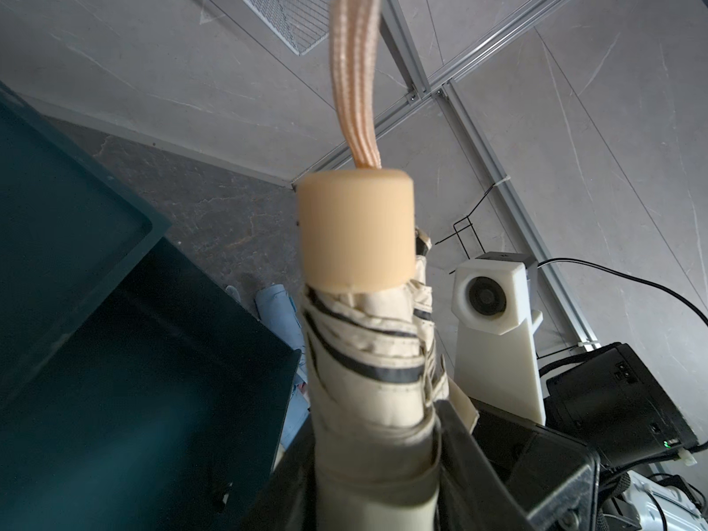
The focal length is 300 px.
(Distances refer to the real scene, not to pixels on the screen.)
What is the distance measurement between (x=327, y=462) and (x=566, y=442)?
0.103 m

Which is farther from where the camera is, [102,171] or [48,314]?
[102,171]

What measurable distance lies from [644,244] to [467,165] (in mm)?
401

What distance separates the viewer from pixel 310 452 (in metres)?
0.074

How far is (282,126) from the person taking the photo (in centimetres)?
65.4

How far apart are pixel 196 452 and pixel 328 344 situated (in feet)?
0.678

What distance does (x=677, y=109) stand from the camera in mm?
526

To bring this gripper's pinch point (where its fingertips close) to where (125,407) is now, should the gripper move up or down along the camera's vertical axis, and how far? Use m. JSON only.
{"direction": "down", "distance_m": 0.033}

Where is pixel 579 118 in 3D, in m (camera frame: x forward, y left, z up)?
(0.594, -0.494, 0.301)

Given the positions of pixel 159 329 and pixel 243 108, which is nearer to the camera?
pixel 159 329

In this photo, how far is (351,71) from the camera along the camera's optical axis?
6.0 centimetres

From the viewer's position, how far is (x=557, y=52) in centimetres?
60.1

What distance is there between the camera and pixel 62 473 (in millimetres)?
167

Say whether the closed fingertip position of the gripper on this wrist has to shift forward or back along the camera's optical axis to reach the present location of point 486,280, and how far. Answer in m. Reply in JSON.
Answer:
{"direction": "forward", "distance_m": 0.043}

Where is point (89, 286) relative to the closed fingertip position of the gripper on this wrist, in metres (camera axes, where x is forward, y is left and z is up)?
(0.047, 0.125, 0.039)

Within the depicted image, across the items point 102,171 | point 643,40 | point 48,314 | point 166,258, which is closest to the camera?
point 48,314

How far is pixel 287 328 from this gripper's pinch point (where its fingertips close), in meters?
0.420

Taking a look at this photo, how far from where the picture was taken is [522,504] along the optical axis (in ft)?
0.299

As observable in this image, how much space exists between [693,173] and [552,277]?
1.059ft

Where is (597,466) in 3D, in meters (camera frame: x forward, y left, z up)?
(0.112, -0.097, -0.075)

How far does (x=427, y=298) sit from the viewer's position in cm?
7.5

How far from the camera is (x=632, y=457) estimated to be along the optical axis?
161 millimetres

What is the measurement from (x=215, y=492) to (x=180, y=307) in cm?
11.5

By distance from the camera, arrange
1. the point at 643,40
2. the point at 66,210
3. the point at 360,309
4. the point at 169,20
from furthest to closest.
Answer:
1. the point at 643,40
2. the point at 169,20
3. the point at 66,210
4. the point at 360,309

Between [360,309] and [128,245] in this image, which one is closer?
[360,309]

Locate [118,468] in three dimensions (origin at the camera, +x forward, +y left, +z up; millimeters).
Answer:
(183, 129, -105)
